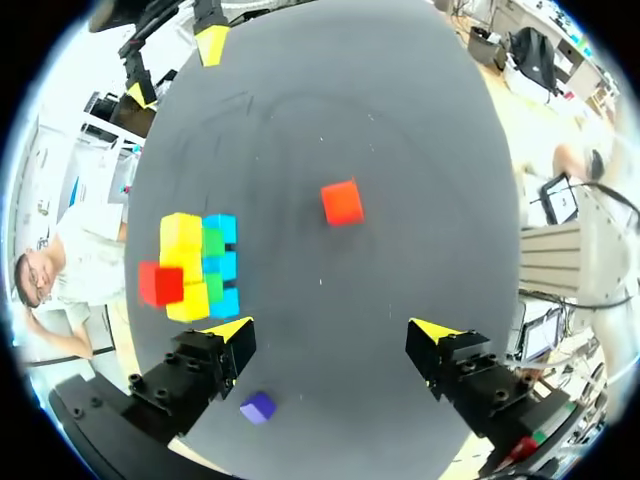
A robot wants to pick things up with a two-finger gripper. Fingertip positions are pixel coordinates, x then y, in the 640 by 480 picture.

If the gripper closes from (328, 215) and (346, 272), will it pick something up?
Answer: No

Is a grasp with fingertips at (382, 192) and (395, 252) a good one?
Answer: No

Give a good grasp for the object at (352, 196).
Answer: [[318, 213], [372, 201]]

